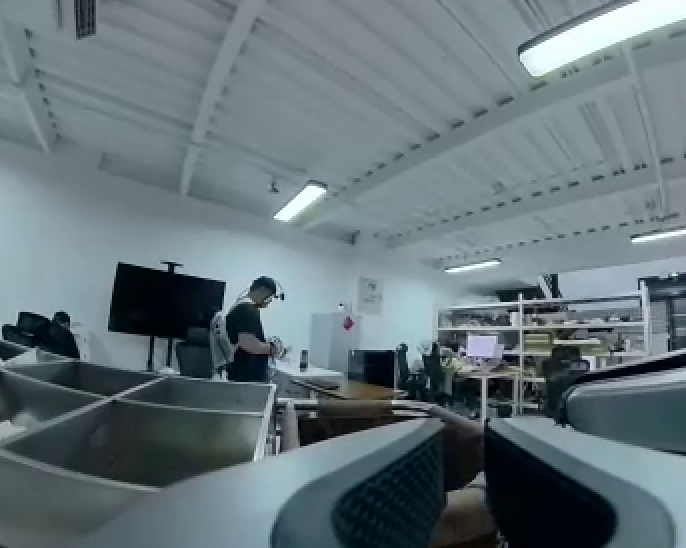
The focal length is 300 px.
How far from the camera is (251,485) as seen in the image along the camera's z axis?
6.6 cm

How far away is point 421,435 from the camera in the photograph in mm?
87

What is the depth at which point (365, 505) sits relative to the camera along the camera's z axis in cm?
6.6

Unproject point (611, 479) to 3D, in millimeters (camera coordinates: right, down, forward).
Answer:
(51, 45, 39)

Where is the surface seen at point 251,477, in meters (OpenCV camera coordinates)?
(-0.025, 0.048, 0.070)

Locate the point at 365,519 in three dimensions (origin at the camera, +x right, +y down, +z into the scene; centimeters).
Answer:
(0.1, 5.9, 6.5)

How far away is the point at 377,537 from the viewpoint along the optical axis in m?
0.07

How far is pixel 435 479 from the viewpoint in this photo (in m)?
0.09

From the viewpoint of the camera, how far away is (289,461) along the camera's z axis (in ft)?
0.25

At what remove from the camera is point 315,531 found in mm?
52

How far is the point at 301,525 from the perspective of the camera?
0.05 meters

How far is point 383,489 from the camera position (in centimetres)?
7.0
